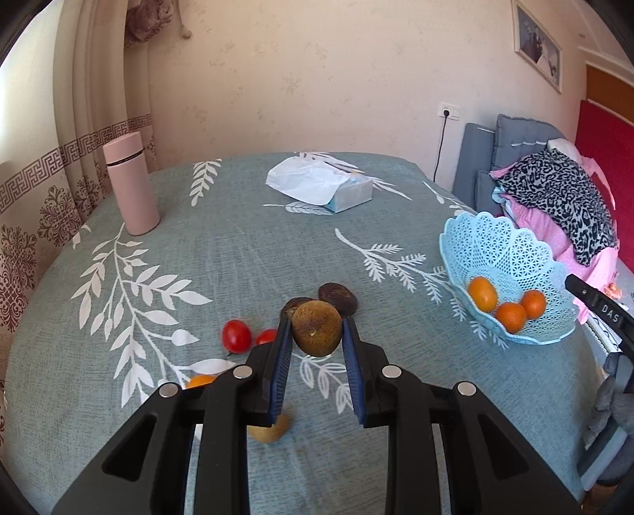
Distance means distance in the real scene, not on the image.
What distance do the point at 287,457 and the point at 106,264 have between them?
0.325 metres

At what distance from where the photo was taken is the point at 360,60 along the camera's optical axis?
870mm

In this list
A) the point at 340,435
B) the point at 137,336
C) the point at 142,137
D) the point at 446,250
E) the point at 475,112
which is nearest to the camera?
the point at 340,435

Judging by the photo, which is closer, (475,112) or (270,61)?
(270,61)

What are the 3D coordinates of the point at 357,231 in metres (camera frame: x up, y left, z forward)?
(0.037, -0.057, 0.348)

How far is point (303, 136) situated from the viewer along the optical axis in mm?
1037

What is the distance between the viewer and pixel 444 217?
399mm

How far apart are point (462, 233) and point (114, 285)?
18.28 inches

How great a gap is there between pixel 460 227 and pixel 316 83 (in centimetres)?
96.4

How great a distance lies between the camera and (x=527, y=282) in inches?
10.16

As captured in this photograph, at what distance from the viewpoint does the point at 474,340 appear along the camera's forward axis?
214 mm

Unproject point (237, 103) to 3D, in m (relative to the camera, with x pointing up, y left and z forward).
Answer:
(0.647, 0.331, 0.864)

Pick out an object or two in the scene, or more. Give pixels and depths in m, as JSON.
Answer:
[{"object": "tissue box", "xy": [320, 188], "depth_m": 0.360}, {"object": "light blue lattice basket", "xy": [501, 252], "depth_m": 0.294}, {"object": "pink tumbler", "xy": [132, 184], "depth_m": 0.280}, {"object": "brown round fruit", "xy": [316, 328], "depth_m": 0.110}, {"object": "small yellow-brown fruit", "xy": [270, 431], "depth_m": 0.133}]

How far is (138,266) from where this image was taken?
265mm

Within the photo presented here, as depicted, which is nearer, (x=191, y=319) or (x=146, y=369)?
(x=146, y=369)

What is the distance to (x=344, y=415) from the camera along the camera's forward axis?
0.162m

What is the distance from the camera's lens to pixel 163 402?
0.058 m

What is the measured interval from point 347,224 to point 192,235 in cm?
22.5
